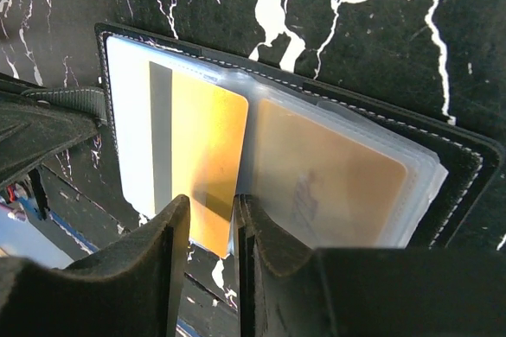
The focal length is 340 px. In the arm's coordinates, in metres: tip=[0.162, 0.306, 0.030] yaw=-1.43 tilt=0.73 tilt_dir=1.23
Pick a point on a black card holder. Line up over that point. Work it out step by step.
Black card holder: at (472, 157)
Where the gripper would land: (213, 197)
Offset right in the picture: about 0.082 m
Offset up in the picture: about 0.046 m
Picture right, in the arm's axes = (cos(yaw), sin(yaw)) = (cos(-1.43), sin(-1.43)) = (0.140, -0.990)
Picture up, in the arm's axes = (-sin(yaw), cos(yaw)) = (0.990, 0.140)
Move = offset right * picture right + offset up * picture up = 0.082 * (0.140, -0.990) + 0.046 * (0.990, 0.140) = (0.057, -0.075) m
Goal = tip + move = (0.162, 0.306) + (0.057, -0.075) = (0.219, 0.231) m
Length of the move = sqrt(0.057^2 + (-0.075)^2) = 0.094 m
Lined up before the move (within 0.02 m)? 0.094 >= 0.02, so no
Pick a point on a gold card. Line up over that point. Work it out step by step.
Gold card: at (329, 188)
Where the gripper would land: (213, 197)
Offset right in the picture: about 0.048 m
Offset up in the picture: about 0.026 m
Picture right, in the arm's axes = (cos(yaw), sin(yaw)) = (cos(-1.43), sin(-1.43)) = (0.140, -0.990)
Picture up, in the arm's axes = (-sin(yaw), cos(yaw)) = (0.990, 0.140)
Move = offset right * picture right + offset up * picture up = 0.048 * (0.140, -0.990) + 0.026 * (0.990, 0.140) = (0.032, -0.044) m
Goal = tip + move = (0.162, 0.306) + (0.032, -0.044) = (0.194, 0.262) m
Length of the move = sqrt(0.032^2 + (-0.044)^2) = 0.054 m
Lined up before the move (within 0.02 m)? 0.054 >= 0.02, so no
